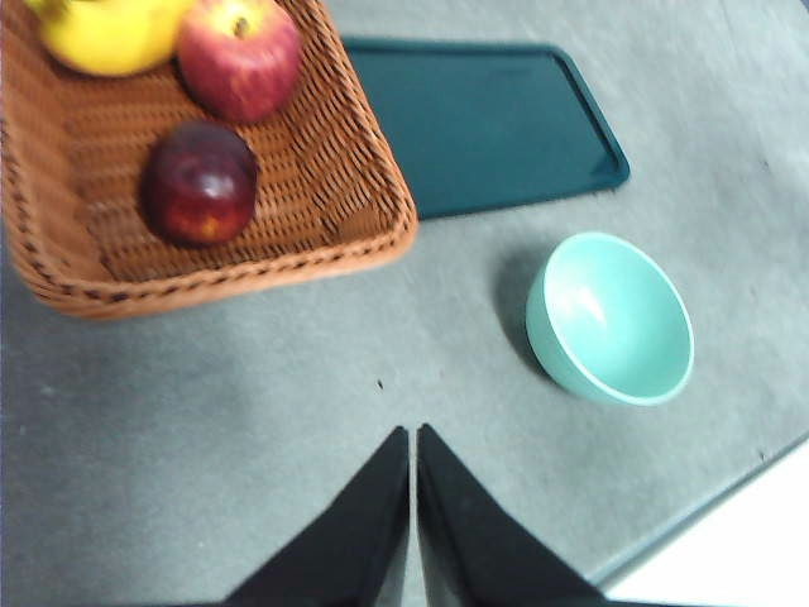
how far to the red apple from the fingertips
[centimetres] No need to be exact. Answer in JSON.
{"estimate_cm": 27}

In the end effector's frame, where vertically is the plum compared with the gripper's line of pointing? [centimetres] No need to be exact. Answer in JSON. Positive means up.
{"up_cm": 3}

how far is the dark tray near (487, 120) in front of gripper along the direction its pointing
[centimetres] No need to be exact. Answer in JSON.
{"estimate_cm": 40}

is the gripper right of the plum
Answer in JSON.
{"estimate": true}

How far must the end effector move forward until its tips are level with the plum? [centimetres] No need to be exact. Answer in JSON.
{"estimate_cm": 18}

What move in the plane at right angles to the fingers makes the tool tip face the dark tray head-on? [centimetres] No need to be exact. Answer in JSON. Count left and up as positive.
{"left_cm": -6, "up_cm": 5}

